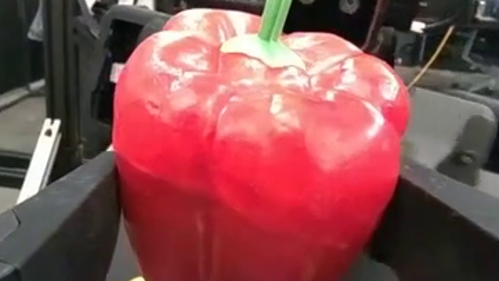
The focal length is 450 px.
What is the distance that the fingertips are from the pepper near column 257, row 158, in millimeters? Close to 30 mm.
